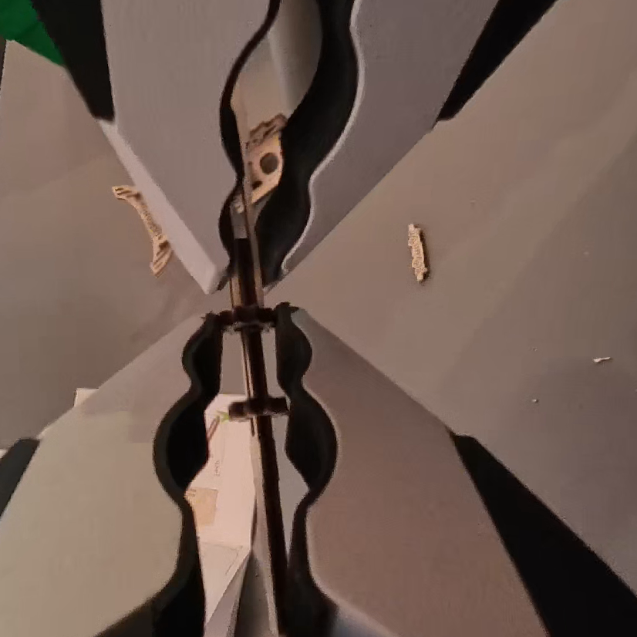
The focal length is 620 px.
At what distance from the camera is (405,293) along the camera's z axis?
0.34m

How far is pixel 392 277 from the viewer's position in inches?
13.68

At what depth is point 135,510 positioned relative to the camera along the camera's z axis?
0.08m

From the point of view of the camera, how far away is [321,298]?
364mm

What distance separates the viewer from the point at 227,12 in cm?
9.5

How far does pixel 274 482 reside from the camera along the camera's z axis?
5.37 inches

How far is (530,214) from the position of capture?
323 mm
